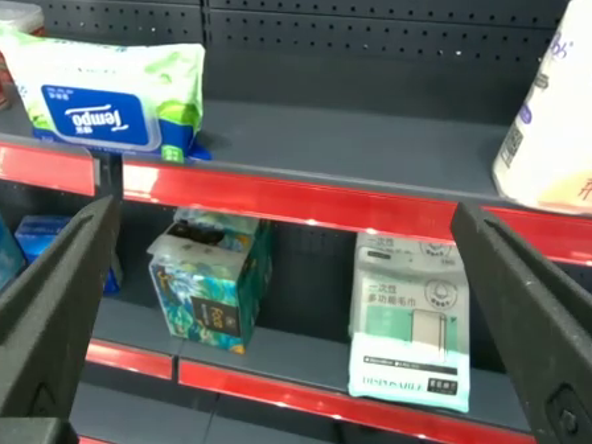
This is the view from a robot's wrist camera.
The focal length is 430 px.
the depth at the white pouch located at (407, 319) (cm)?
64.3 centimetres
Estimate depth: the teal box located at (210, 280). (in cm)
54.8 centimetres
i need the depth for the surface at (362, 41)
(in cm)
57.5 centimetres
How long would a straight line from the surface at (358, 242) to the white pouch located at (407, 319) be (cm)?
13.8 centimetres
